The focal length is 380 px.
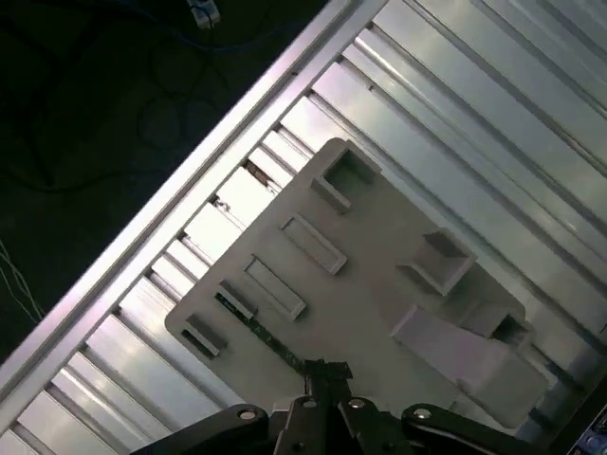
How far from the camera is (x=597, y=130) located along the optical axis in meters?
0.32

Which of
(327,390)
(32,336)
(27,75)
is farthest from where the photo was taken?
(27,75)

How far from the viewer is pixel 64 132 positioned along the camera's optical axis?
112.5 cm

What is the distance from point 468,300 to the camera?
304 mm

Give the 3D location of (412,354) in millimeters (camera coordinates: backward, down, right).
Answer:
(-301, 98, 89)

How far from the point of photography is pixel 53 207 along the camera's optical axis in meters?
1.12

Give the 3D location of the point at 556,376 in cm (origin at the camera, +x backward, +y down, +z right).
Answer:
(-31.1, 12.0, 21.3)

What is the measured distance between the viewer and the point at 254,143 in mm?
312

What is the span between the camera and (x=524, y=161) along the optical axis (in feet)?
1.04

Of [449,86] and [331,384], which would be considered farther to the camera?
[449,86]

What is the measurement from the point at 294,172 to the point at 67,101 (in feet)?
3.72

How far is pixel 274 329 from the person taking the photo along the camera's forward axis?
0.976ft

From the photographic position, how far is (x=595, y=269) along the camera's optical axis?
1.034 ft

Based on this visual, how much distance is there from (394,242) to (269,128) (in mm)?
139

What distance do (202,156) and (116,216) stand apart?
3.077 feet

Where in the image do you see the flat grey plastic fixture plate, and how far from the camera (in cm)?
(379,314), 30.1 cm

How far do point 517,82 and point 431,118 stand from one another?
0.08 m

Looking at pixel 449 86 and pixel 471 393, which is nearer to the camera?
pixel 471 393
